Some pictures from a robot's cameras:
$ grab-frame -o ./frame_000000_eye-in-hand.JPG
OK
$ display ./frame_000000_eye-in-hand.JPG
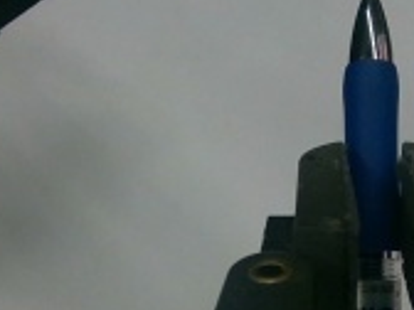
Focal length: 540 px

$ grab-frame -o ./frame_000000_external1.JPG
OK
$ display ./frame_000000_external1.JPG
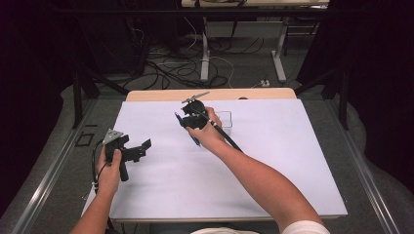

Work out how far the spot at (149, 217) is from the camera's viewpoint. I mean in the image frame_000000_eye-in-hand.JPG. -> That's 0.266 m.
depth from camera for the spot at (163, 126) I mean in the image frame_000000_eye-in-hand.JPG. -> Close to 0.291 m.
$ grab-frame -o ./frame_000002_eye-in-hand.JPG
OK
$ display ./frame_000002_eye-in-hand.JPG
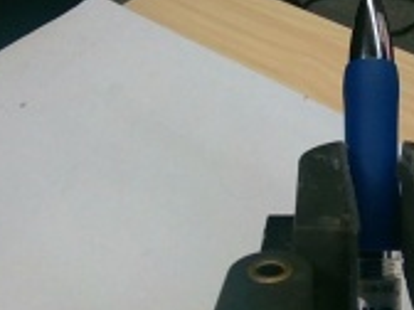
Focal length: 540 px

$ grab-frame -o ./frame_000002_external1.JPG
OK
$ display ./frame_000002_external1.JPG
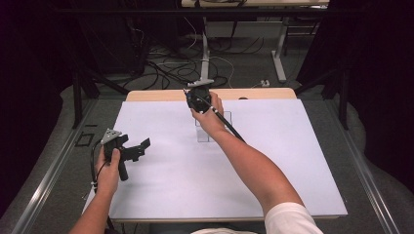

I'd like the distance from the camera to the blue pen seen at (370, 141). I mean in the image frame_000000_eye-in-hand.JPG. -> That's 0.086 m.
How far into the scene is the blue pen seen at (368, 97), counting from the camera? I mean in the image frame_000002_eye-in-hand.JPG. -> 0.087 m from the camera.
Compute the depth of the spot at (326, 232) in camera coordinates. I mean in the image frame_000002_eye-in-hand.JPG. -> Somewhere near 0.070 m.
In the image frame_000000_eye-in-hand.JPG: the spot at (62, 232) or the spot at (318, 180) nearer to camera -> Closer: the spot at (318, 180)
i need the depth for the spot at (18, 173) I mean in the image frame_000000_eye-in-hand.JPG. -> Its depth is about 0.307 m.
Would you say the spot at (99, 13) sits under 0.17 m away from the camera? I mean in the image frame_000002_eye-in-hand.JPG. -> No.
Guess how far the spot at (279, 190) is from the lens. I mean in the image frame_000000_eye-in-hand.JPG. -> The depth is 0.248 m.
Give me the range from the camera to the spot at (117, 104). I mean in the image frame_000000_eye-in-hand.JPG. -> 0.310 m or so.
